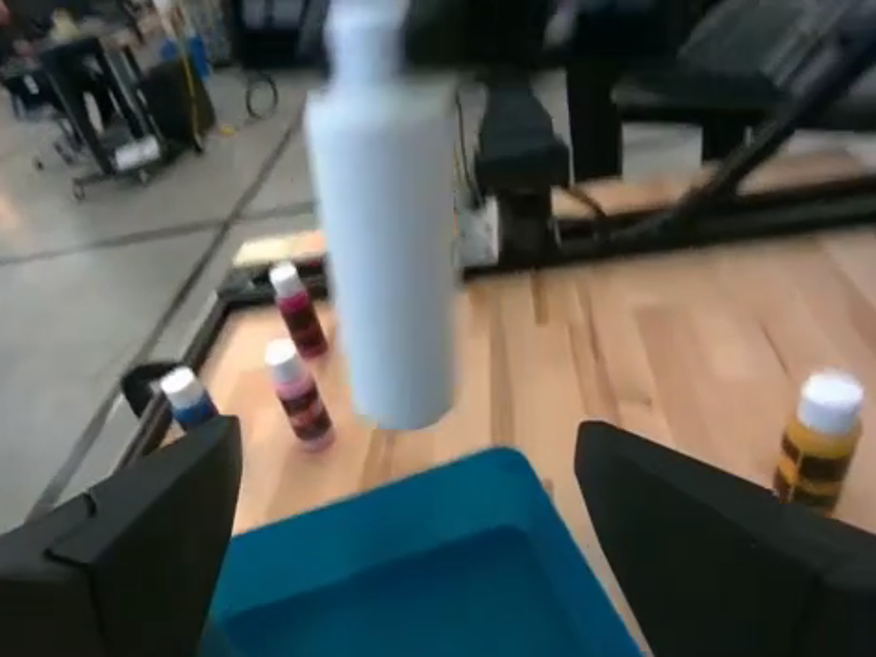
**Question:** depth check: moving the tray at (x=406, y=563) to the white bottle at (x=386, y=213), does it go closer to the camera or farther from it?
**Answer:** closer

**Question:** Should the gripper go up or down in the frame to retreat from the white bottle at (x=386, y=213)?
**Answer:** down

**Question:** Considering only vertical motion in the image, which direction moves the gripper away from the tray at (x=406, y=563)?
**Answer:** up

